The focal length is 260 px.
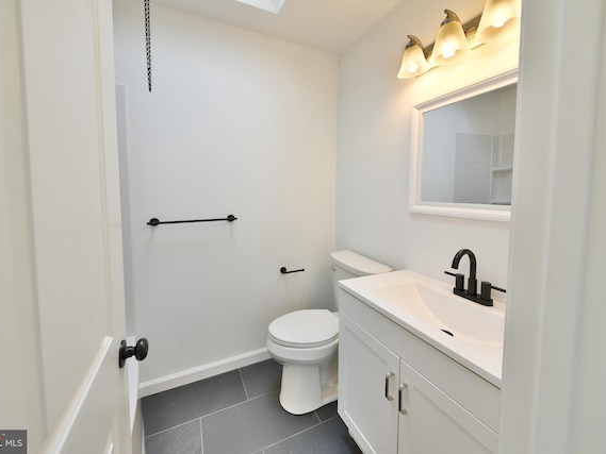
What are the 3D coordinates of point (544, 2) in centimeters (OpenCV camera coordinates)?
(27, -25, 30)

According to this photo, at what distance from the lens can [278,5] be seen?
1562mm

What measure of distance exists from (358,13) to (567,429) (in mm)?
1984

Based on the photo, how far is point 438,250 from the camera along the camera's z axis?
1.35 m

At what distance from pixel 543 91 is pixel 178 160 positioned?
1707mm

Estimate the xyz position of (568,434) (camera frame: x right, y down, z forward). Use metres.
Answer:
(0.29, 0.23, 0.30)

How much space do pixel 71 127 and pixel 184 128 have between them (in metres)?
1.35

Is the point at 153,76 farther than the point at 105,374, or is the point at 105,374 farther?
the point at 153,76

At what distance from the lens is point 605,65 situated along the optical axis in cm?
26

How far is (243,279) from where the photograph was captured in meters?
1.89

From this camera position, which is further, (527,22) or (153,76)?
(153,76)

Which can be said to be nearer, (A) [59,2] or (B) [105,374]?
(A) [59,2]

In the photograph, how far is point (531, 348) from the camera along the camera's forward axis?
0.33m

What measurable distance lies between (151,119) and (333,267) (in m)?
1.53

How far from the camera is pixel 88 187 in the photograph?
470 mm

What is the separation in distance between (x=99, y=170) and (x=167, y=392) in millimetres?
1695

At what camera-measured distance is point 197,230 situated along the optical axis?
172cm

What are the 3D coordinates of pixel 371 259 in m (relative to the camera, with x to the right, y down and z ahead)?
(0.45, 0.22, 1.77)

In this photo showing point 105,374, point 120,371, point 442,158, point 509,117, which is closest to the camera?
point 105,374

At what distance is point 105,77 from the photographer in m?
0.60

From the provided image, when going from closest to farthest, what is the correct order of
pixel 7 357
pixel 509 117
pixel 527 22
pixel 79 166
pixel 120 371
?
pixel 7 357 → pixel 527 22 → pixel 79 166 → pixel 120 371 → pixel 509 117

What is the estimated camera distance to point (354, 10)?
1.55 meters

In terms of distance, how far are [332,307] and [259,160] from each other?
4.39 feet
